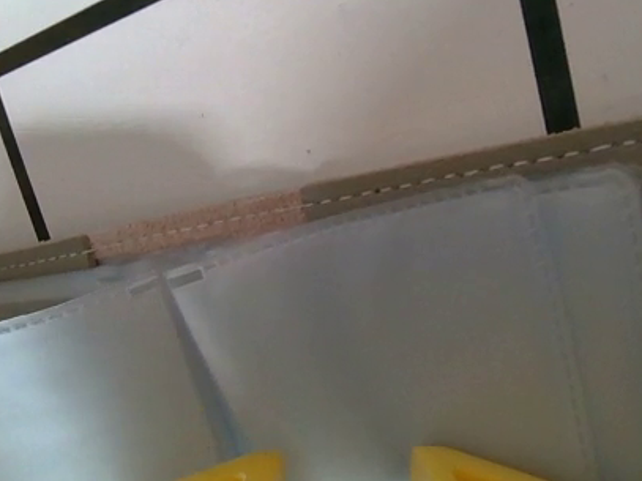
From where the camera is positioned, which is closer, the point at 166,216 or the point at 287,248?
the point at 287,248

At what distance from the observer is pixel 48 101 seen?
114 mm

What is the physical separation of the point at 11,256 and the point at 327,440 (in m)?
0.078

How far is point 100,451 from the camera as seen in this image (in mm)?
109

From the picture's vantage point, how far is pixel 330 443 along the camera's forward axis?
3.62 inches

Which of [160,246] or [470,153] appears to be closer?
[470,153]

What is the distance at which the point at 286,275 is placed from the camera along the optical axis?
0.088 metres

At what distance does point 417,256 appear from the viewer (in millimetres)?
81

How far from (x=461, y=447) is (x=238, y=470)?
3.1 cm

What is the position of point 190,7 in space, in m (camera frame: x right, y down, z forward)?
(-0.020, -0.035, 0.094)

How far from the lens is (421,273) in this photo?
82 millimetres

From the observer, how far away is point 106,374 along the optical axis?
10.4 centimetres

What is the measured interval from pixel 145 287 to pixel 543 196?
0.200 ft

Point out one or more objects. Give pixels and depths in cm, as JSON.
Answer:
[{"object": "card holder", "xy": [462, 324], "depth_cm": 8.1}]

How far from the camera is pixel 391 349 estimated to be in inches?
3.34

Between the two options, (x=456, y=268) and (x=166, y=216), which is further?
(x=166, y=216)

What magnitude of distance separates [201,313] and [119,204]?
30 millimetres

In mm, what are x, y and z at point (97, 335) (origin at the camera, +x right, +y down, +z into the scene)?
(-37, 16, 103)
